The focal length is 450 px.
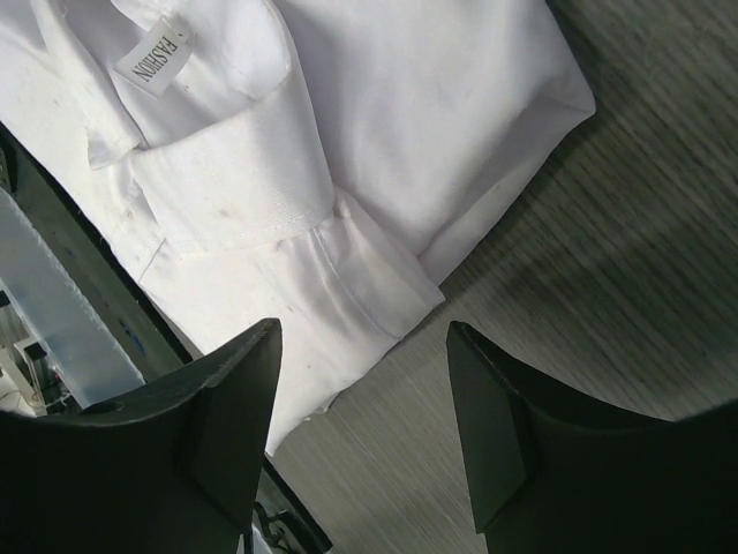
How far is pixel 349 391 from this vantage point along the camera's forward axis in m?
0.236

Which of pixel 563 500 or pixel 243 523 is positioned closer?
pixel 563 500

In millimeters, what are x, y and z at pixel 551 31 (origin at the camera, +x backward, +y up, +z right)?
(-98, 54, 40)

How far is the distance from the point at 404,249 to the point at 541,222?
42 mm

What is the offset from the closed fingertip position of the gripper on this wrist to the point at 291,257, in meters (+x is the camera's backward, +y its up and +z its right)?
(-0.006, 0.024, -0.024)

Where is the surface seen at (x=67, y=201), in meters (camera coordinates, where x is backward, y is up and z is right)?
(-0.394, 0.066, -0.268)

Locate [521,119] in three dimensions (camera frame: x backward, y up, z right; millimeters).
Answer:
(-111, 39, 37)

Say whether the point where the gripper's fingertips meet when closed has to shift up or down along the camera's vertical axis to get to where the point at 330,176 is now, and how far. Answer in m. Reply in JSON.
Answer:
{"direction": "up", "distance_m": 0.049}

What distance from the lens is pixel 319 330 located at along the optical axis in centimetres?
16.1

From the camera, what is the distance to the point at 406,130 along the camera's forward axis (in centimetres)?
12.2

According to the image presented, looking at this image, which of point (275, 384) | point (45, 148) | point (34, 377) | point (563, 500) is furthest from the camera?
point (34, 377)

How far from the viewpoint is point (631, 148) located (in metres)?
0.110

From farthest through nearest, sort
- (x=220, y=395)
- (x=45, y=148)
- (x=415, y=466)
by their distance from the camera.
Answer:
(x=45, y=148) > (x=415, y=466) > (x=220, y=395)

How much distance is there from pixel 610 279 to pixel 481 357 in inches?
1.94

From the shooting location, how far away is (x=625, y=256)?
4.80 inches

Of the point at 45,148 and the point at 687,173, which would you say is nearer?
the point at 687,173

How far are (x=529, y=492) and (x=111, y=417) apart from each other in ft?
0.217

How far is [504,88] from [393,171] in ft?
0.123

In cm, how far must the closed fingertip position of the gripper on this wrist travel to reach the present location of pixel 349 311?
0.8

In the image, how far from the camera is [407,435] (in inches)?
8.70

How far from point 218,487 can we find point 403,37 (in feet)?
0.362

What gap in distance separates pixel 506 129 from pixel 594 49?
0.028 m

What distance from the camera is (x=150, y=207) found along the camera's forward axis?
7.79 inches

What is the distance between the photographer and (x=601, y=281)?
0.129 m

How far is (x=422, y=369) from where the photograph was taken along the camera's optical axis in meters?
0.193

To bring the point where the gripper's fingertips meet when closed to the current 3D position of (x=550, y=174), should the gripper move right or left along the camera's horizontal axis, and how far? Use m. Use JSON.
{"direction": "right", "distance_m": 0.053}

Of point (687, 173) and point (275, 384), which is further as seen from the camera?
point (275, 384)
